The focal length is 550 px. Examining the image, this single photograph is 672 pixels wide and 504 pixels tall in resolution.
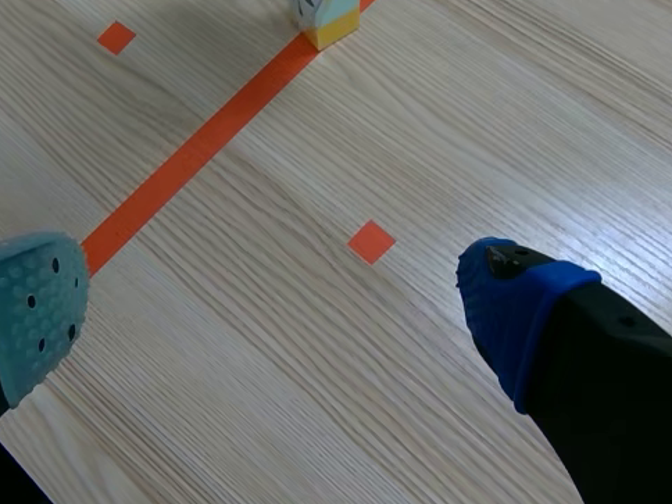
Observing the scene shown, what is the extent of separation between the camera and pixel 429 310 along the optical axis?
29.5cm

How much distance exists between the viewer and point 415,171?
1.050 feet

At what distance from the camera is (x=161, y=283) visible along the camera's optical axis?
0.30 metres

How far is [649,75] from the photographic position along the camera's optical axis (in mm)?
337

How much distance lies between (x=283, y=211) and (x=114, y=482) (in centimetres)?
16.7

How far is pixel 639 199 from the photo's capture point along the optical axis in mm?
312

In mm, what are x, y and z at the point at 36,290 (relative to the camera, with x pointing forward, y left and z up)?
(100, 56, -7)

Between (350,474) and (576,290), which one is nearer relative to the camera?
(576,290)

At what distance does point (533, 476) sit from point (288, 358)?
0.14 meters

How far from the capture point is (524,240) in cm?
30.6

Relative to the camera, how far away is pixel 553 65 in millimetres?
340

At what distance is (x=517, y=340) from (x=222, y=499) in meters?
0.22

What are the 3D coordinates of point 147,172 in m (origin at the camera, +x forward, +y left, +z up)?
(0.321, 0.112, 0.047)

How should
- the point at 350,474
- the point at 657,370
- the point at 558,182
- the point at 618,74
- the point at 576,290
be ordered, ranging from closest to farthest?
the point at 657,370 < the point at 576,290 < the point at 350,474 < the point at 558,182 < the point at 618,74

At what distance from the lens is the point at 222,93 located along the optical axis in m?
0.34

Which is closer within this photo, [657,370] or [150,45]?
[657,370]

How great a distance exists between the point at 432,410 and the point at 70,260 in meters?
0.21

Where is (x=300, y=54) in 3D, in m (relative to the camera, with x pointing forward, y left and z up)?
(0.345, 0.023, 0.126)

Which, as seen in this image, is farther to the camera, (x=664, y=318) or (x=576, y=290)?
(x=664, y=318)

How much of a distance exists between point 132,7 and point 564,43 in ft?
0.94

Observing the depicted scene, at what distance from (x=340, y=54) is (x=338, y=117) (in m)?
0.05

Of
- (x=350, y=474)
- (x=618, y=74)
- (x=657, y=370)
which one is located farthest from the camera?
(x=618, y=74)

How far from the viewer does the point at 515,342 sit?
10.2 centimetres
